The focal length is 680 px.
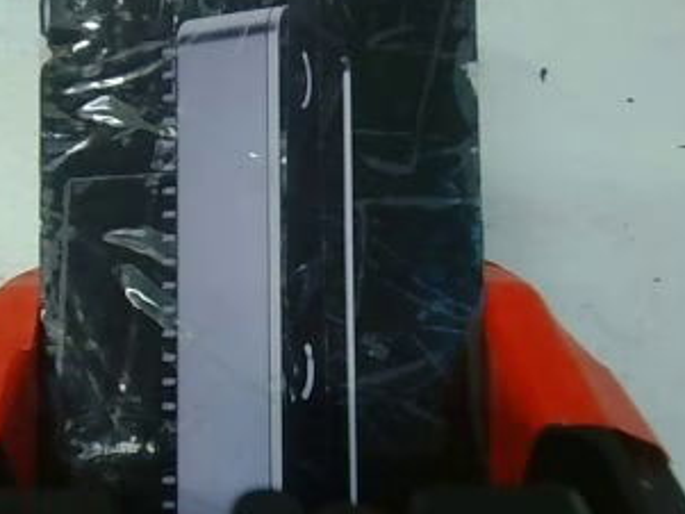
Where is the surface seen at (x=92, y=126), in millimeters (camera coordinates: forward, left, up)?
(98, 36, 19)

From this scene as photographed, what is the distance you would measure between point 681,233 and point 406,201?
6.4 cm

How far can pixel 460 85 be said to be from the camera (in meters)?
0.105

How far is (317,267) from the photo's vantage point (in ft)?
0.318

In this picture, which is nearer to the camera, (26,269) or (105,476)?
(105,476)

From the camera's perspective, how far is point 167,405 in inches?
3.60

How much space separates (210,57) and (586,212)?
0.074 m

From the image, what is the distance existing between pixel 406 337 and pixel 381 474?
19 millimetres

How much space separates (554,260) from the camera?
5.09 inches

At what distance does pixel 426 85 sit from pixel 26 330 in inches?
2.65

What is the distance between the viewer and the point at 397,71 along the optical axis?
0.340ft

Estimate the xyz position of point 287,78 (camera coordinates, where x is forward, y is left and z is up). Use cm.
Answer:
(10.2, 0.8, 2.5)

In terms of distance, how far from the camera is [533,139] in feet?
0.449

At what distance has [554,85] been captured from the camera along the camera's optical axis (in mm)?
142

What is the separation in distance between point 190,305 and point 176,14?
1.68 inches

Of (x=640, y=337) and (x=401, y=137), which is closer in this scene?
(x=401, y=137)

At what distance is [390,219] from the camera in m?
0.100

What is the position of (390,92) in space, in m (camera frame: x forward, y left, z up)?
(0.103, -0.007, 0.023)

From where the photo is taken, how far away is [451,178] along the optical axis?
102 mm
